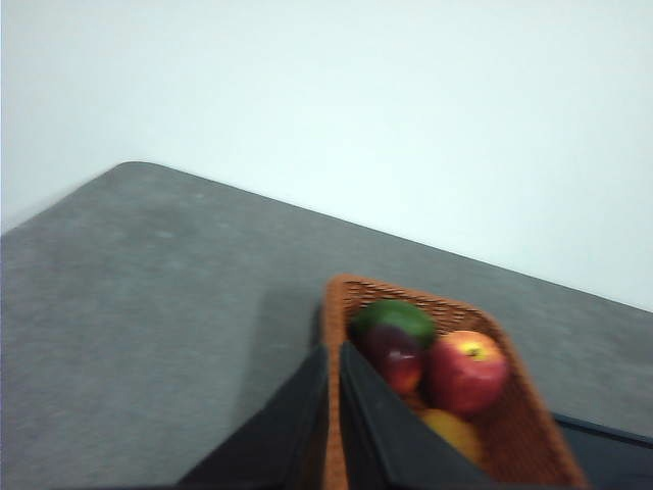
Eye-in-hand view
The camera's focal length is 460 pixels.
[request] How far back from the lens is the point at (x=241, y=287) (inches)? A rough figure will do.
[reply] 21 in.
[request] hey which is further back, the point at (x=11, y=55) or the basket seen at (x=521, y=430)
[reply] The point at (x=11, y=55).
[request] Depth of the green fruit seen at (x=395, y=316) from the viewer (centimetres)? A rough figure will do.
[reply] 44 cm.
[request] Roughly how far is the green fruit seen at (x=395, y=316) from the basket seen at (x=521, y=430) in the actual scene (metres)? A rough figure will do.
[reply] 0.14 m.
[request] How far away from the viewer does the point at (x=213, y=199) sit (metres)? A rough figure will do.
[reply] 0.71 m.
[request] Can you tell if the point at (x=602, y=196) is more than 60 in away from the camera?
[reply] No.
